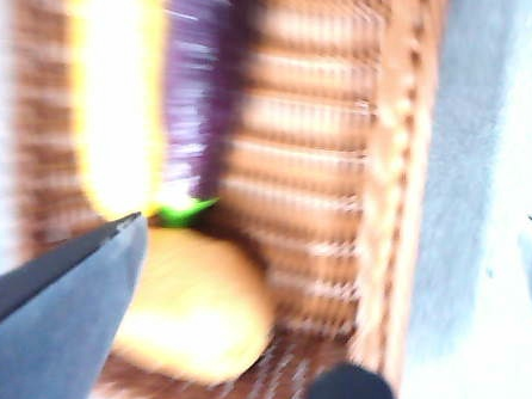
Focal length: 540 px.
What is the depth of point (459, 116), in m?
0.239
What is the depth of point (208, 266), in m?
0.238
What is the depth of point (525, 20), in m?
0.223
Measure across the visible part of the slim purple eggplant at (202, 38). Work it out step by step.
Physical span ≈ 3.4 cm
Opposite edges: (168, 38), (249, 38)
Apparent span = 249 - 168 = 81 px
